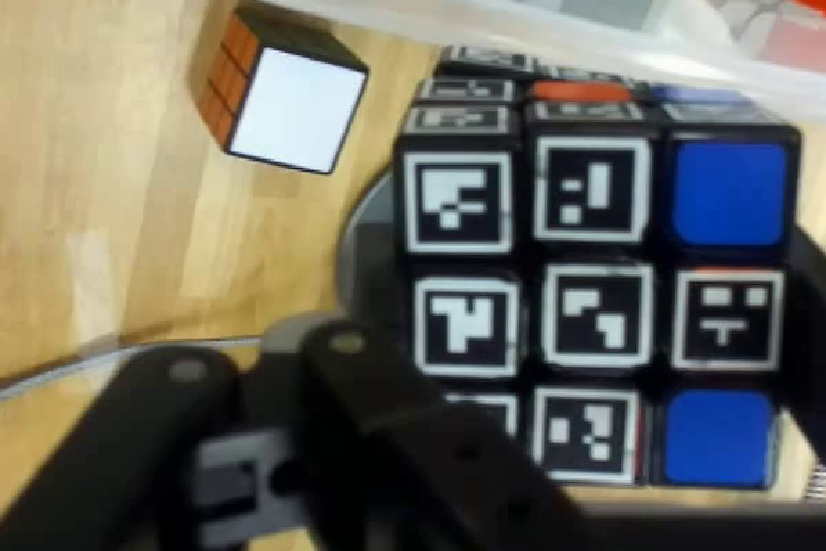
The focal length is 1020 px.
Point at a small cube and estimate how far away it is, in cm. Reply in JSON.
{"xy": [282, 87], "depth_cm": 45.1}
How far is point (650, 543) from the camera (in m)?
0.092
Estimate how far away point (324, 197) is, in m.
0.547
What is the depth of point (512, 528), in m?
0.085
